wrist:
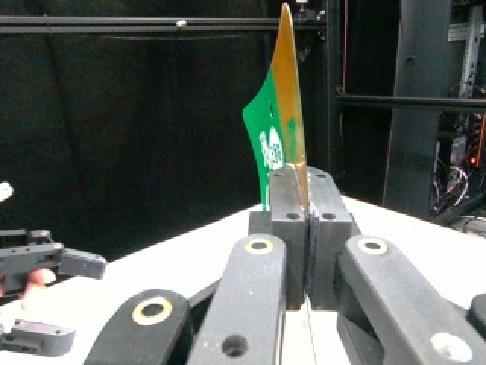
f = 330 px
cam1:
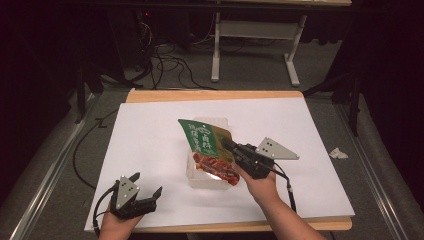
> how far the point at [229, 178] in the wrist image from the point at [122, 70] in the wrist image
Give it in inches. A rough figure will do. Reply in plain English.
The distance from the point at [229, 178] in the wrist image to the point at [122, 70] in the wrist image is 21 in.
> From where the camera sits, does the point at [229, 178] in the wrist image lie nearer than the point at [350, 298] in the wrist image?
Nope.
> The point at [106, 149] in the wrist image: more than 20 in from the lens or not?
Yep.
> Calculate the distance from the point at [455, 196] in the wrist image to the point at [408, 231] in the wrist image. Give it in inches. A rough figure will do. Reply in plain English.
The distance from the point at [455, 196] in the wrist image to the point at [408, 231] in the wrist image is 60 in.
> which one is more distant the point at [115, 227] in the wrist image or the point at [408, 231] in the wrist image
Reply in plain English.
Checking the point at [115, 227] in the wrist image against the point at [408, 231] in the wrist image, the farther from the camera turns out to be the point at [115, 227] in the wrist image.
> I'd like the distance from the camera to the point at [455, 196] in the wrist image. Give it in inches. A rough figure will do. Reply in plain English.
The point at [455, 196] in the wrist image has a depth from the camera of 68 in.
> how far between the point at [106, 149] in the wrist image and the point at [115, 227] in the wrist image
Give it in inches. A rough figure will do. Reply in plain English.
The point at [115, 227] in the wrist image lies at a distance from the point at [106, 149] in the wrist image of about 10 in.
